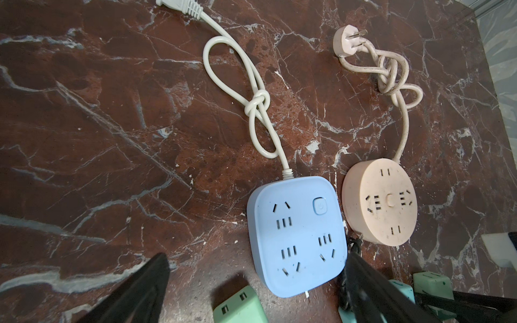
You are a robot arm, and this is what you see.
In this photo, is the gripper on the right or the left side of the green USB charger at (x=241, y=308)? right
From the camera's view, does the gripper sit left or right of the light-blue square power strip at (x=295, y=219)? left
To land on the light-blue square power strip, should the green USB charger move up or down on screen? up
